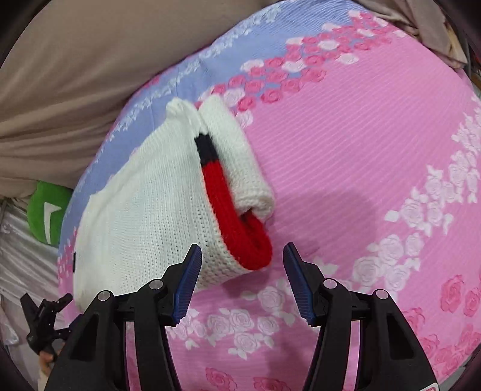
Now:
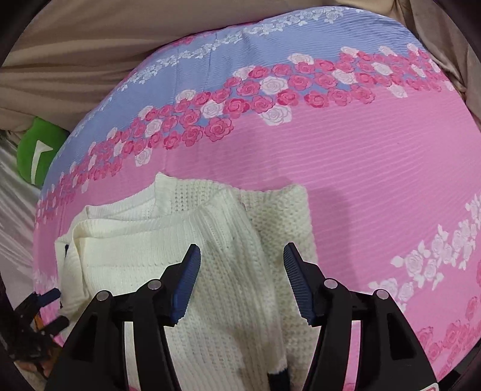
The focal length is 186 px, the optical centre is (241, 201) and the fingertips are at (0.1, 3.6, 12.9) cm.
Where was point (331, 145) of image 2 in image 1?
[293, 130]
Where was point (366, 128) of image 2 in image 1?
[323, 103]
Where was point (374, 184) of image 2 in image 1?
[345, 149]
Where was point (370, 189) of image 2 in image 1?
[341, 154]
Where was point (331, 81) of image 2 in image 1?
[282, 74]
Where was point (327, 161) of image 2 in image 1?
[293, 145]
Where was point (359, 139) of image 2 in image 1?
[319, 115]
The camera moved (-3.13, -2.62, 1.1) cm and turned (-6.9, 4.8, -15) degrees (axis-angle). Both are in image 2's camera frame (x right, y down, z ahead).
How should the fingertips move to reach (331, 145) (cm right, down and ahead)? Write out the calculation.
Same point in image 1: (293, 130)
Lens distortion: too large to triangulate
Depth ≈ 17.2 cm
Right of the camera ≈ 9.4 cm
Down from the camera ≈ -5.9 cm
From the fingertips = (right, down, depth) - fingertips = (9.4, -5.9, 17.2) - (0.1, 3.6, 12.9) = (9.3, -9.5, 4.3) cm
Between the fingers? no
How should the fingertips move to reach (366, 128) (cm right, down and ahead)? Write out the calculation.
Same point in image 1: (323, 103)
Lens distortion: too large to triangulate
Depth ≈ 16.4 cm
Right of the camera ≈ 14.2 cm
Down from the camera ≈ -8.3 cm
From the fingertips = (right, down, depth) - fingertips = (14.2, -8.3, 16.4) - (0.1, 3.6, 12.9) = (14.1, -11.9, 3.5) cm
Between the fingers? no
